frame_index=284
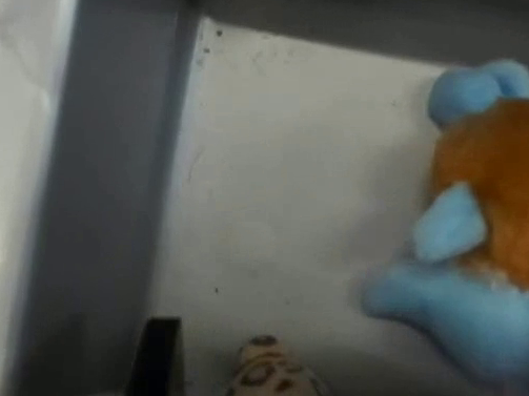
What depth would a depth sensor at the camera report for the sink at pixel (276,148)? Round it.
0.21 m
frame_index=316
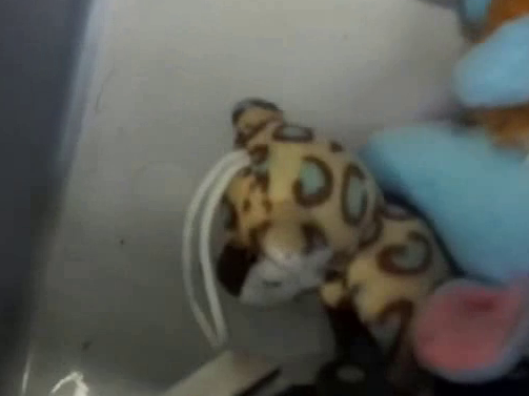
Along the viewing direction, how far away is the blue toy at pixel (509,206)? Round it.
0.13 m
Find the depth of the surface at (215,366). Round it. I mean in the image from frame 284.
0.21 m
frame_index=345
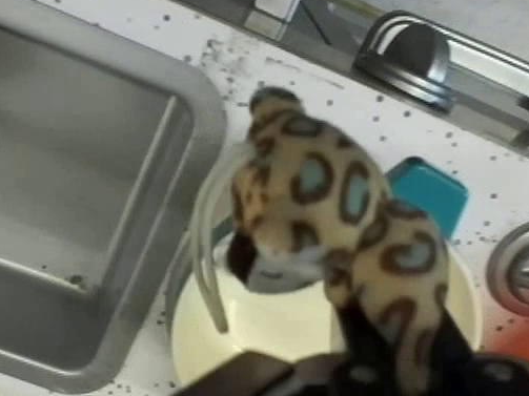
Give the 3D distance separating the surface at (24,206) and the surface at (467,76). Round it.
0.27 m
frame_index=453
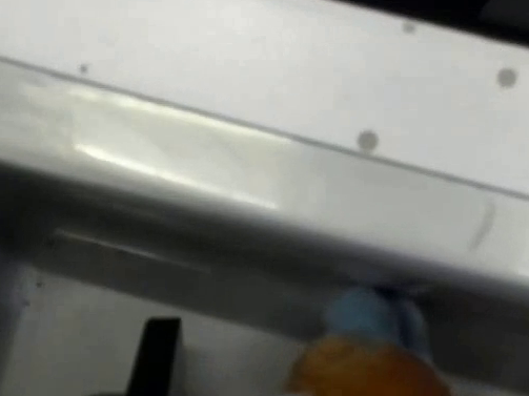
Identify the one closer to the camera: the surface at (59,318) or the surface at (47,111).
The surface at (47,111)
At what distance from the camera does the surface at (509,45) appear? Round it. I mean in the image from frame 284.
0.20 m
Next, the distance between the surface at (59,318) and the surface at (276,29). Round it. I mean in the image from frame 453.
0.10 m
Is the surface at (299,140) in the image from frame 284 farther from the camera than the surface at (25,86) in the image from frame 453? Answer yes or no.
Yes
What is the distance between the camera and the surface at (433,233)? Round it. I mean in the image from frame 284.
0.17 m
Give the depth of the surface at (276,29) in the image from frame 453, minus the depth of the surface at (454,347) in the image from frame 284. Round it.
-0.06 m
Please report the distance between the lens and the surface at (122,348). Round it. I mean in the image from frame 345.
0.39 m
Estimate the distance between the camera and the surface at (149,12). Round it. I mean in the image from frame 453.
0.12 m
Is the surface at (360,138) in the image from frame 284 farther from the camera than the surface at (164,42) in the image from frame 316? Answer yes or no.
Yes
